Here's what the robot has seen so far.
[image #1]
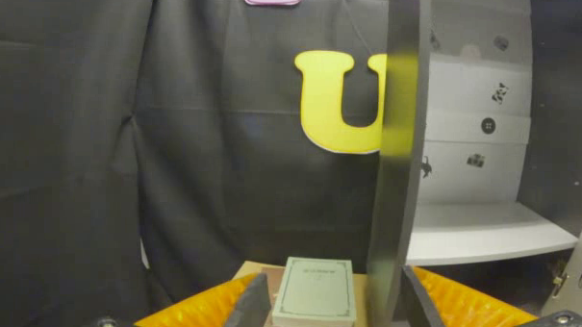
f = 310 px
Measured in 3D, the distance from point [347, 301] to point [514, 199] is 519mm.
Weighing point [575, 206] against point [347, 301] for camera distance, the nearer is point [575, 206].
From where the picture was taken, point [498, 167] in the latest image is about 641mm away.
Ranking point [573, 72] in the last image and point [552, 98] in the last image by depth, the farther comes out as point [552, 98] in the last image.
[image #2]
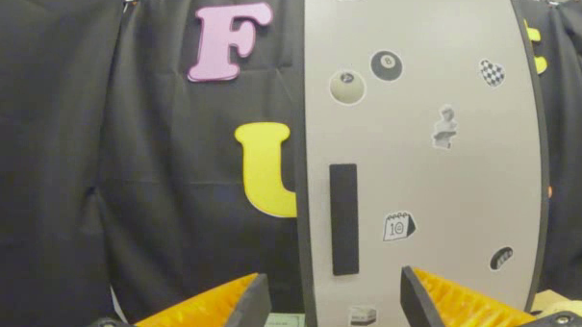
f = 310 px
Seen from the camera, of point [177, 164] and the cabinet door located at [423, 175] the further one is point [177, 164].
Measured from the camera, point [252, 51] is 1027mm away.
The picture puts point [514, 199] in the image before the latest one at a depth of 655mm.
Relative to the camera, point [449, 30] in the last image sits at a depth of 395mm.
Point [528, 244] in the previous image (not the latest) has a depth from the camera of 422mm.
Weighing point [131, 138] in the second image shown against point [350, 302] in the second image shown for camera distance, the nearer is point [350, 302] in the second image shown.
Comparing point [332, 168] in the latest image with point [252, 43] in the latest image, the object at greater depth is point [252, 43] in the latest image.
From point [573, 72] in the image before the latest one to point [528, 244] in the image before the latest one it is 404mm.
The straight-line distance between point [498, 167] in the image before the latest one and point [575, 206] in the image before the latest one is 263mm.
